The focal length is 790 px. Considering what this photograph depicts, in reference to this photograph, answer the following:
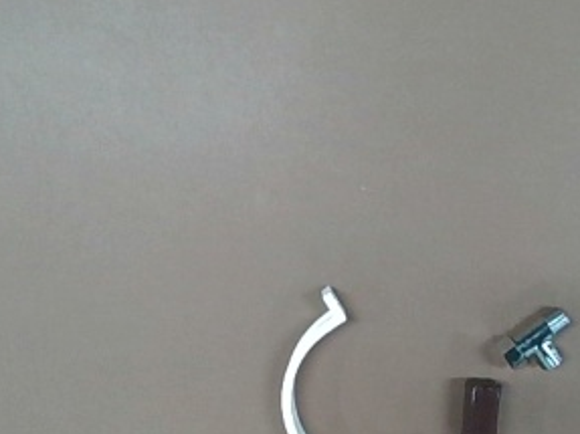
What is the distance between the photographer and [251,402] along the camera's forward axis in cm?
63.7

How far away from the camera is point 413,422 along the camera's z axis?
0.62 metres

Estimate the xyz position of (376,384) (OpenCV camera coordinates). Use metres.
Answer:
(0.071, 0.137, 0.625)

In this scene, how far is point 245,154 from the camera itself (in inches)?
24.62

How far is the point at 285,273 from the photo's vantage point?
628mm

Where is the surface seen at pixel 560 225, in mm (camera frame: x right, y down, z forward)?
(212, 7, 602)

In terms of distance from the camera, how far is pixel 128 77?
0.63m

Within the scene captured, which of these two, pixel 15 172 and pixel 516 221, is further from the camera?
pixel 15 172

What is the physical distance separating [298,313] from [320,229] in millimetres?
71

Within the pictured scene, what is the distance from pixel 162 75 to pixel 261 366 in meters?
0.24

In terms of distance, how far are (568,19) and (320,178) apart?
0.22 meters

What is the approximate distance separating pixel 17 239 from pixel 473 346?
14.89 inches

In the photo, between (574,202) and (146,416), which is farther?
(146,416)

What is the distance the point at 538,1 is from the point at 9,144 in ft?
1.40

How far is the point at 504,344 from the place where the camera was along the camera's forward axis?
0.61m

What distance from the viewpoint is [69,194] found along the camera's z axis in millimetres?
642

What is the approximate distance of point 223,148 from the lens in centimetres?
62.7

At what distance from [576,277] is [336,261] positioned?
191 millimetres

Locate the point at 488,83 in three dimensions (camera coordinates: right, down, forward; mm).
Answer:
(152, -101, 602)

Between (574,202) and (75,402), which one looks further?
(75,402)

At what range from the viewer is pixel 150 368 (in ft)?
2.11
